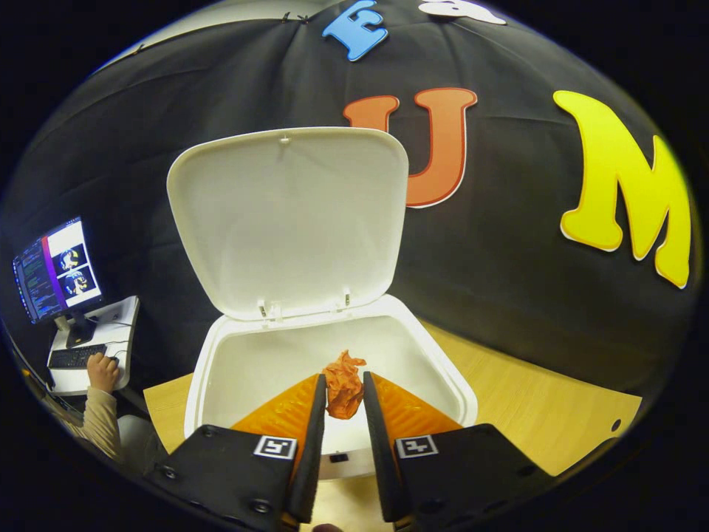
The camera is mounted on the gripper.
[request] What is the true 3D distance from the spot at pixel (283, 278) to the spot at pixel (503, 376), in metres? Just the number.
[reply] 0.523
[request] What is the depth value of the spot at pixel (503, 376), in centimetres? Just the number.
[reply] 40.5
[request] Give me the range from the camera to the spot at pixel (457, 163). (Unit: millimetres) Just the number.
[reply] 379
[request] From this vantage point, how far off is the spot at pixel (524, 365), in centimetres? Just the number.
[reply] 41.8
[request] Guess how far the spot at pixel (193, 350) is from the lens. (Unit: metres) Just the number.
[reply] 0.846
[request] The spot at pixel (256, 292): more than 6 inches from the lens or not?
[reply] yep
